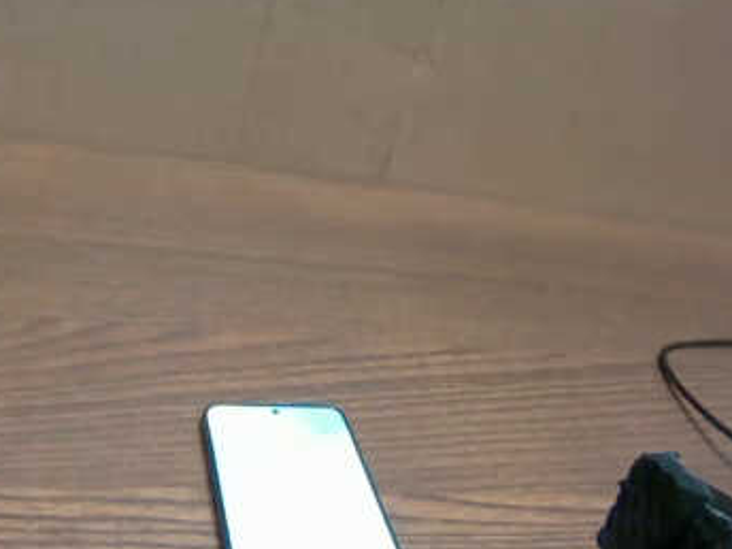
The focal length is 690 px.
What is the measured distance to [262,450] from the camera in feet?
1.064

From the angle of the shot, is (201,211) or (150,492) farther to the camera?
(201,211)

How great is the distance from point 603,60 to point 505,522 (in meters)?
0.500

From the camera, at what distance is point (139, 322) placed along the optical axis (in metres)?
0.388

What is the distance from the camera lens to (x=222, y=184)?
1.910 ft

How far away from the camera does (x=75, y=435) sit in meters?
0.303

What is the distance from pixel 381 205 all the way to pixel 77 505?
0.419m

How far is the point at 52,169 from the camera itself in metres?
0.514

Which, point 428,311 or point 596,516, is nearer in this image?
point 596,516

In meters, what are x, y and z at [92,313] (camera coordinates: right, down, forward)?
(-0.158, 0.023, 0.382)

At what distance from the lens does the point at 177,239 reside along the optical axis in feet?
1.582

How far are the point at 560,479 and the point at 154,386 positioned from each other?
0.221m

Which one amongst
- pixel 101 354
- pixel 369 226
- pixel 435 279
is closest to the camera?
pixel 101 354

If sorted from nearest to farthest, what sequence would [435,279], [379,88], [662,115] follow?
[435,279] → [379,88] → [662,115]

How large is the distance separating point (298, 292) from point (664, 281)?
0.370m

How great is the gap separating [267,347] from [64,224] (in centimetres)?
17.4

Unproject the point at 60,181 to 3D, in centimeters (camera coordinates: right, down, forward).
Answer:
(-23.5, -7.1, 50.1)

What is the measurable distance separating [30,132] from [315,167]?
0.857 ft

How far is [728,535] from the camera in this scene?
0.082 metres

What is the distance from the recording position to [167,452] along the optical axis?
0.314 meters

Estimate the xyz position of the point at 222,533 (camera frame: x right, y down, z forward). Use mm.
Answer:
(-60, 108, 285)

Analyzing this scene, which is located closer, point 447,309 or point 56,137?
point 447,309

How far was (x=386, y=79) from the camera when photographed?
63.7cm
